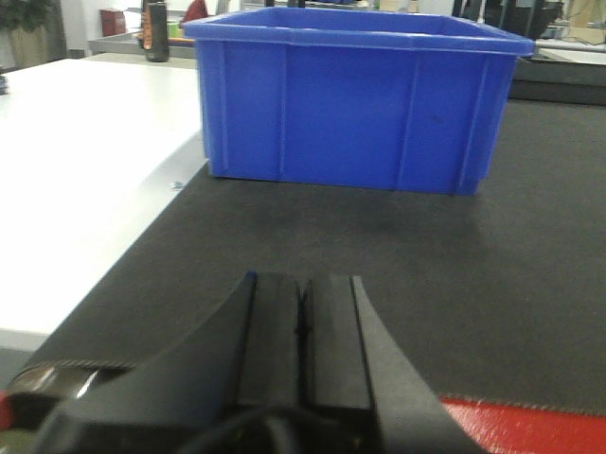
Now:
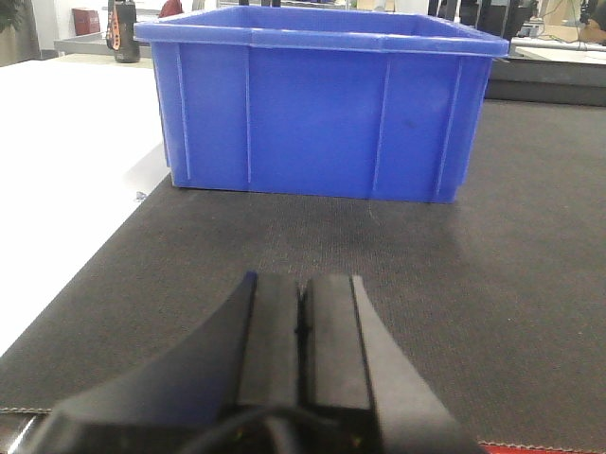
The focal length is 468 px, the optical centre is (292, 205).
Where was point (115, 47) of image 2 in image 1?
[146, 47]
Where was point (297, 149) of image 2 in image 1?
[327, 142]
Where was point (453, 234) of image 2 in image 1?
[475, 223]
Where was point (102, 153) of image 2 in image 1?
[140, 146]
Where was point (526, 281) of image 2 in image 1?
[545, 267]
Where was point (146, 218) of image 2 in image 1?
[186, 204]
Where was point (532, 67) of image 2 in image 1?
[556, 68]
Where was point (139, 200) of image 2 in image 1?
[177, 188]
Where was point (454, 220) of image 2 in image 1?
[476, 212]
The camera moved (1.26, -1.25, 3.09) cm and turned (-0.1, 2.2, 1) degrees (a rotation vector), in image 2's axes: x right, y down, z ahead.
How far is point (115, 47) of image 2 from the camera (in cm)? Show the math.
Match in image 1: (146, 47)
Lens distortion: small
With the camera's turn undone = (146, 47) rotated by (0.1, -2.2, -1) degrees = (123, 47)
Parallax in x = 123 - 115 = 8 px, too small to triangulate
Depth ≈ 144.1 cm
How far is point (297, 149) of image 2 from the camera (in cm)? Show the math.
Match in image 1: (327, 142)
Lens distortion: small
With the camera's turn undone = (327, 142) rotated by (0.1, -2.2, -1) degrees = (308, 141)
Parallax in x = 308 - 297 = 11 px
Pixels from centre = 308 - 292 = 16 px
Depth = (focal length * move right - pixels from centre * move ahead) / parallax = (468 * 1.26 - 16 * 3.09) / 11 = (589.68 - 49.44) / 11 = 540.24 / 11 = 49.1 cm
